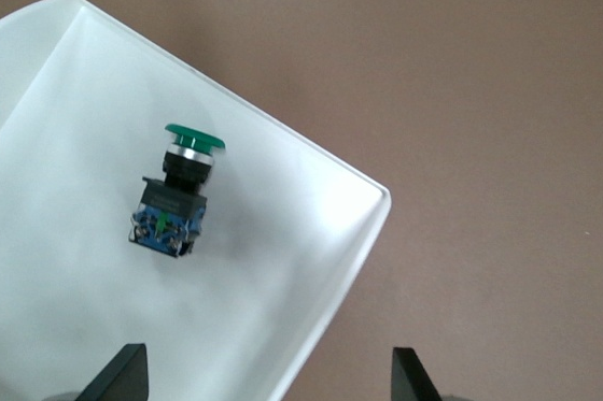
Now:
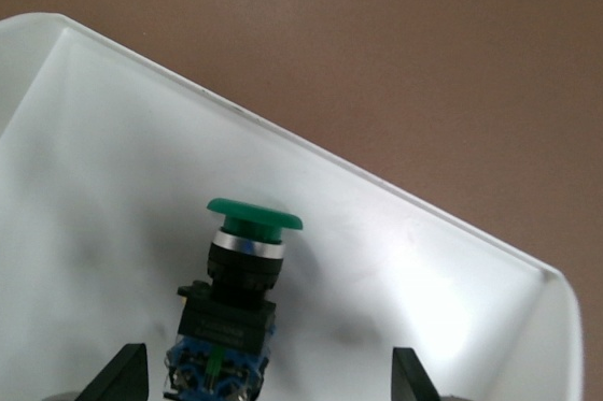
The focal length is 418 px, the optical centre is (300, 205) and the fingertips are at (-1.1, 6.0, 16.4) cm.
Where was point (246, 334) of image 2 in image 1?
[181, 205]
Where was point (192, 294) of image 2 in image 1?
[151, 180]
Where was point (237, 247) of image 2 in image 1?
[181, 153]
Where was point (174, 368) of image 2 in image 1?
[137, 225]
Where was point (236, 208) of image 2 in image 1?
[182, 129]
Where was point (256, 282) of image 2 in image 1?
[191, 175]
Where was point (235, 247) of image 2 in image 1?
[180, 153]
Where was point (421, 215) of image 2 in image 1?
[306, 149]
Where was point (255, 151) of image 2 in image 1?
[203, 100]
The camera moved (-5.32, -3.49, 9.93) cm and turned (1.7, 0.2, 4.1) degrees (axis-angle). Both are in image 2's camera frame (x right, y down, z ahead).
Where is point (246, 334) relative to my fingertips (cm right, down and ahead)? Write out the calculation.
Match in image 1: (181, 205)
Lens distortion: small
Corrected for the turn = (181, 205) rotated by (-1.7, -0.2, -4.1) degrees = (180, 226)
Shift in y = 226 - 334 = -108 px
Pixels from centre = 226 - 205 = 21 px
Depth = (focal length × move down - pixels from centre × move ahead) / shift = (418 × (-3.49) - 21 × 9.93) / (-108) = (-1458.82 - 208.53) / (-108) = -1667.35 / (-108) = 15.4 cm
Right of the camera = (x - centre x) × depth / focal length = (246 - 300) × 15.4 / 418 = -2.0 cm
Down from the camera = (y - centre y) × depth / focal length = (334 - 205) × 15.4 / 418 = 4.8 cm
From the fingertips = (right, down, depth) - fingertips = (-2.0, 4.8, 15.4) - (-1.1, 6.0, 16.4) = (-0.9, -1.2, -1.0) cm
Between the fingers? maybe
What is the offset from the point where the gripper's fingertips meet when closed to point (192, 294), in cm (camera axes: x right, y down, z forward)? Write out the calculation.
Match in image 1: (151, 180)
Lens distortion: small
Corrected for the turn = (151, 180) rotated by (-1.7, -0.2, -4.1) degrees = (149, 203)
Shift in y = 203 - 294 = -91 px
Pixels from centre = 203 - 205 = -2 px
Depth = (focal length × move down - pixels from centre × move ahead) / shift = (418 × (-3.49) - (-2) × 9.93) / (-91) = (-1458.82 - (-19.86)) / (-91) = -1438.96 / (-91) = 15.8 cm
Right of the camera = (x - centre x) × depth / focal length = (192 - 300) × 15.8 / 418 = -4.1 cm
Down from the camera = (y - centre y) × depth / focal length = (294 - 205) × 15.8 / 418 = 3.4 cm
From the fingertips = (right, down, depth) - fingertips = (-4.1, 3.4, 15.8) - (-1.1, 6.0, 16.4) = (-3.0, -2.6, -0.6) cm
Between the fingers? no
